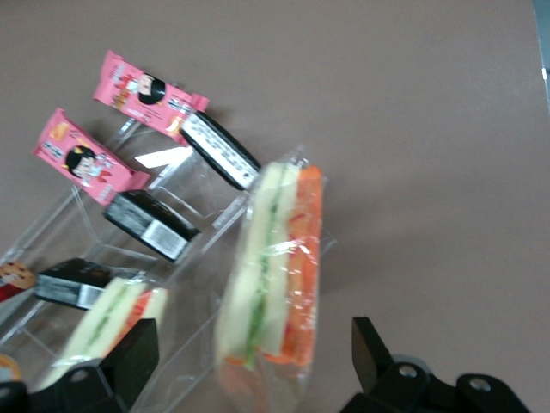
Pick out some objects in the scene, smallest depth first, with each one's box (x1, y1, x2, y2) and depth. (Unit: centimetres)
wrapped sandwich: [215, 163, 322, 412]; 18.0 cm
wrapped sandwich: [40, 278, 168, 389]; 25.6 cm
black box: [103, 190, 200, 262]; 27.5 cm
black box: [34, 258, 112, 310]; 27.8 cm
pink snack packet: [34, 108, 150, 206]; 34.3 cm
pink snack packet: [94, 51, 209, 145]; 34.3 cm
cookie package: [0, 261, 36, 302]; 36.7 cm
clear plastic container: [0, 120, 248, 413]; 41.3 cm

